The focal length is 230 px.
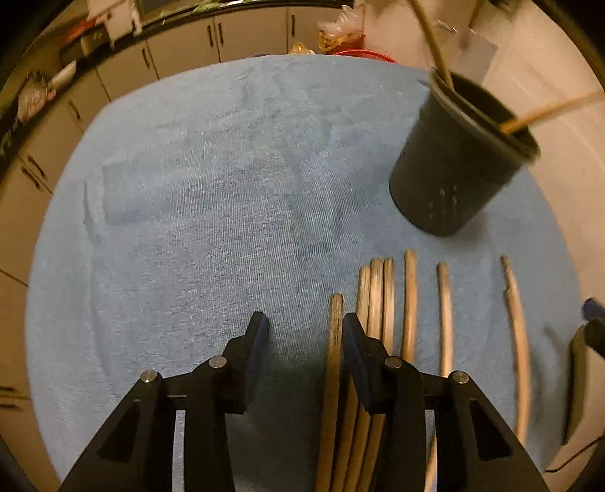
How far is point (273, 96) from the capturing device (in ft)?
0.703

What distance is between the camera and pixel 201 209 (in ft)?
0.503

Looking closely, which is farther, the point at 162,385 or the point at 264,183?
the point at 264,183

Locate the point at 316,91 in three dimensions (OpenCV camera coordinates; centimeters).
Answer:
(1.6, -20.0, 22.3)

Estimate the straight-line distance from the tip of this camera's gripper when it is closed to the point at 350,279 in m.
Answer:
0.038

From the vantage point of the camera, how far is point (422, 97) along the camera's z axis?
24.8 centimetres

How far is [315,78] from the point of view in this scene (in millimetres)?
239

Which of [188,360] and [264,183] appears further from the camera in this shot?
[264,183]

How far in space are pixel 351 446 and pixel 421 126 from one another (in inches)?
7.45

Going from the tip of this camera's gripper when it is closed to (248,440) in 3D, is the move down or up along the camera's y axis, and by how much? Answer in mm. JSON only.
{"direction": "down", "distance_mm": 68}

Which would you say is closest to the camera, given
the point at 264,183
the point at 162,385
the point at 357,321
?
the point at 162,385

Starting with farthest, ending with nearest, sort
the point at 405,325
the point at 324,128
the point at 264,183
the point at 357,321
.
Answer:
the point at 324,128 → the point at 264,183 → the point at 405,325 → the point at 357,321

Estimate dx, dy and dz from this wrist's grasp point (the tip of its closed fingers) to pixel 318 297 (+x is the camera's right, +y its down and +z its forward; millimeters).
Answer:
(10, -13, 4)

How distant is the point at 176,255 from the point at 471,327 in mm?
214

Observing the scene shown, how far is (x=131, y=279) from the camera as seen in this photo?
0.131 metres

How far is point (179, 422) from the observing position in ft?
0.309

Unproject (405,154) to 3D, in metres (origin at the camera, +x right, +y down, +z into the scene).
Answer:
(0.069, -0.070, 0.134)

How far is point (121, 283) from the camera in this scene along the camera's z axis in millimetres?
129

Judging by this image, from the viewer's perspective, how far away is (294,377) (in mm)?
117

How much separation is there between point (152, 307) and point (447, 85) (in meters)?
0.214

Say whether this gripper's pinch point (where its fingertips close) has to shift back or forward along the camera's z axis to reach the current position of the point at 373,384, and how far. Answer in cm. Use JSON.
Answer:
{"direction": "back", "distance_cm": 6.3}

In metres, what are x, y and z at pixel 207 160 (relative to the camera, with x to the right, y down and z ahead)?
(-0.080, -0.084, 0.172)

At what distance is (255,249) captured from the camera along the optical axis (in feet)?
0.472

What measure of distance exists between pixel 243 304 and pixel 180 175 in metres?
0.122

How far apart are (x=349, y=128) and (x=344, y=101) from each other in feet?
0.188

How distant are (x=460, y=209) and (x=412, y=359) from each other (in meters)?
0.101
